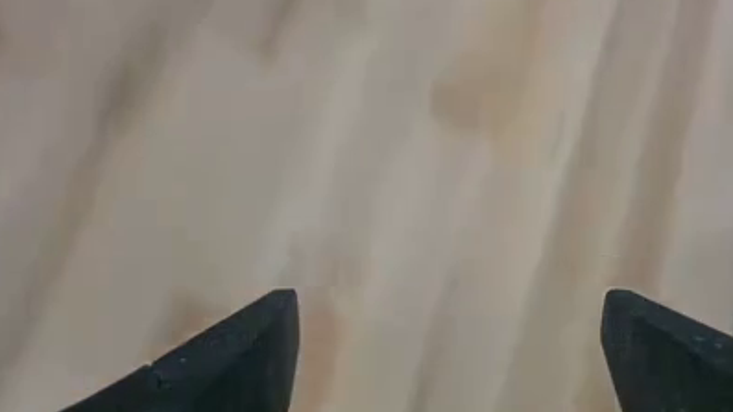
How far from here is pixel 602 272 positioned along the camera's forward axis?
0.34 metres

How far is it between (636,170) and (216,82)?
251 millimetres

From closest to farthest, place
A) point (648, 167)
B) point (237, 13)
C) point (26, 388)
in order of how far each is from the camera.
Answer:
point (26, 388)
point (237, 13)
point (648, 167)

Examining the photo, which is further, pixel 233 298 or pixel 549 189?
pixel 549 189

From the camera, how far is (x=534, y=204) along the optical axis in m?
0.34

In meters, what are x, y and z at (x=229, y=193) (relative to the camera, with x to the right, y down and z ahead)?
(-0.069, -0.007, 0.308)

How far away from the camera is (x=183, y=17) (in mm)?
319

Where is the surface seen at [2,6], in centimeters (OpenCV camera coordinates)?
(-17.8, -9.8, 30.1)

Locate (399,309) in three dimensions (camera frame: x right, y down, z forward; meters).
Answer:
(0.018, 0.055, 0.315)

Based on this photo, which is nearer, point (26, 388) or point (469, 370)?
point (26, 388)

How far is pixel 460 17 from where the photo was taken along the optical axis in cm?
35.2

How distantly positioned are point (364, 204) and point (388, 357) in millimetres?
81

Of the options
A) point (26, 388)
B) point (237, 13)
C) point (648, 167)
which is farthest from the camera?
point (648, 167)

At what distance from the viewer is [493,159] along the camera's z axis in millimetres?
341

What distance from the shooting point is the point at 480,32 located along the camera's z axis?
353 mm

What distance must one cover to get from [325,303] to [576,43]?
22.2 cm

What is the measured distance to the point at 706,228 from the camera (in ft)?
1.19

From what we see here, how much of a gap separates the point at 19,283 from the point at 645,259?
0.33 m

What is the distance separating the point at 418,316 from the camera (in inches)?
12.46

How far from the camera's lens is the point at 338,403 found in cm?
30.1

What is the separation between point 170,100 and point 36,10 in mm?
78

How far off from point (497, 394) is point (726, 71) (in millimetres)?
266

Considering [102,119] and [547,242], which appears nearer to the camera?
[102,119]
